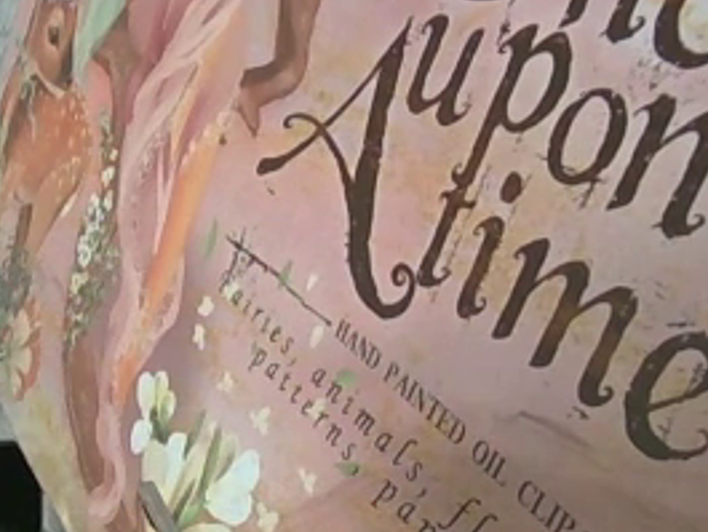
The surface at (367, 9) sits 111 mm from the camera.
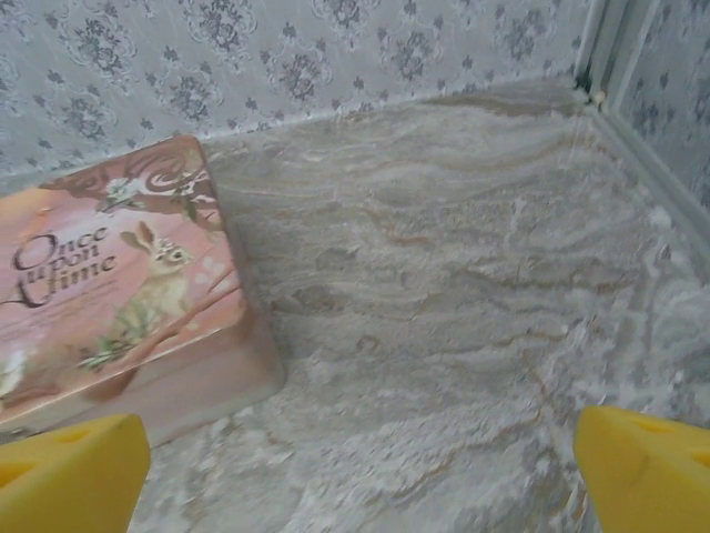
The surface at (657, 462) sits 70 mm from the camera.
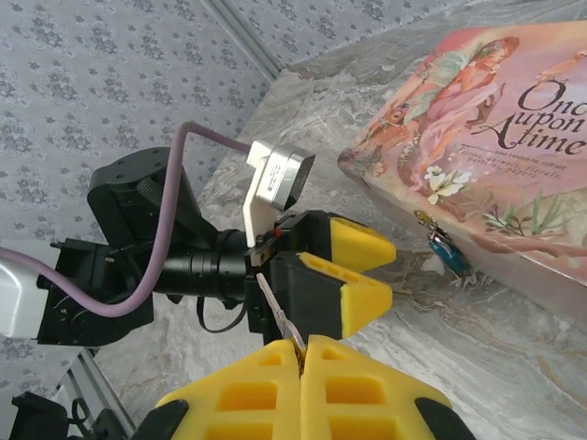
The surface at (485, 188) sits 230 mm from the camera.
